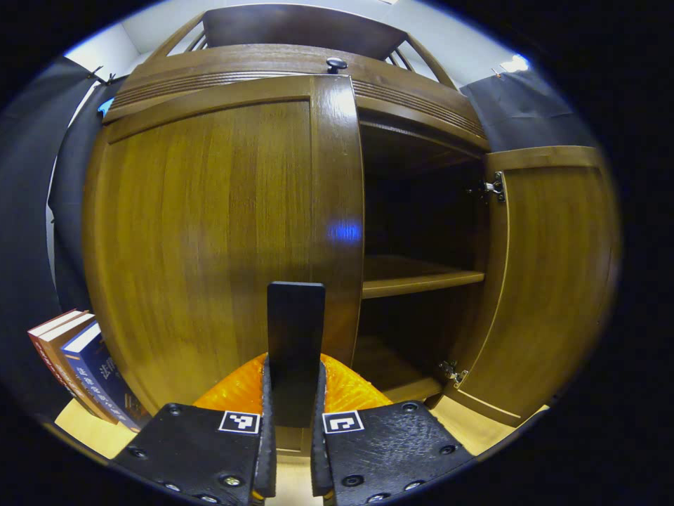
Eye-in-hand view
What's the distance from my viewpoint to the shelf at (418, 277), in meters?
0.280
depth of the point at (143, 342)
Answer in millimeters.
140
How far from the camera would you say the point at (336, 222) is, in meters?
0.146
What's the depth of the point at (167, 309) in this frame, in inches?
5.5
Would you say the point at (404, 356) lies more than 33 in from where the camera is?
nope
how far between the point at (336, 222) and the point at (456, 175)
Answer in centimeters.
32.6
